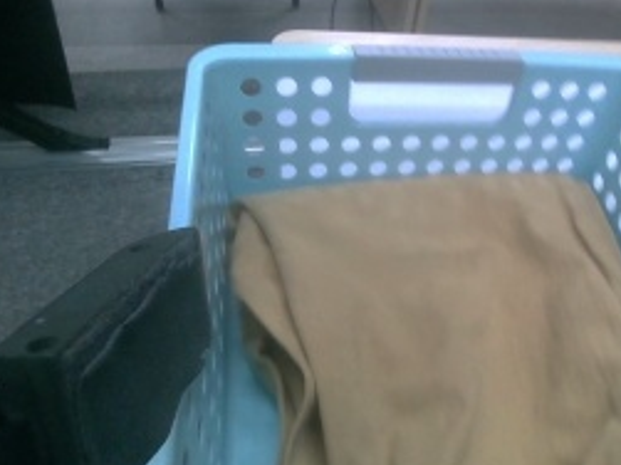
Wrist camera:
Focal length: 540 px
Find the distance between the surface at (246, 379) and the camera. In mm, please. Looks like 219 mm.
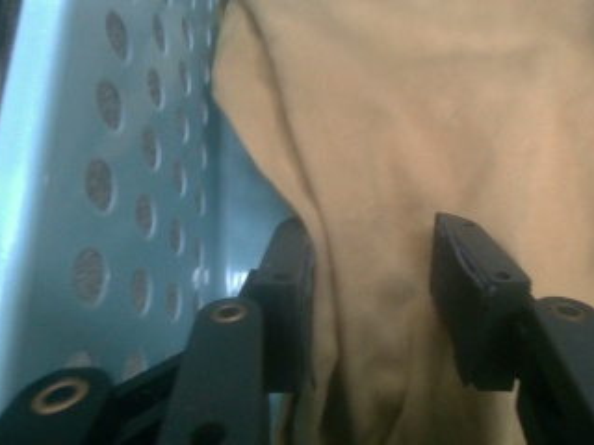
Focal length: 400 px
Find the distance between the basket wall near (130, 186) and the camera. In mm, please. Looks like 81 mm.
